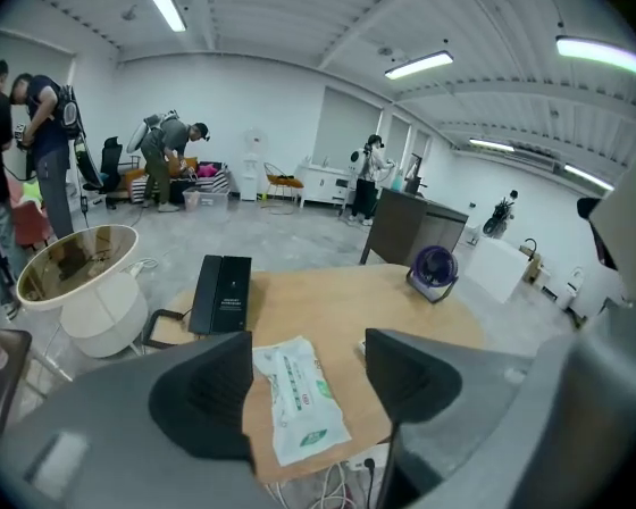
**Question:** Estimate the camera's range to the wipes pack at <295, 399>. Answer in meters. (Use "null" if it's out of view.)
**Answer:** 0.20 m

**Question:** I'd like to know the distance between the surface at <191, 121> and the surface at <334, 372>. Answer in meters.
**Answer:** 3.71 m

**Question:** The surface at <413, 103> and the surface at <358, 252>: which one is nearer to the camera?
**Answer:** the surface at <358, 252>

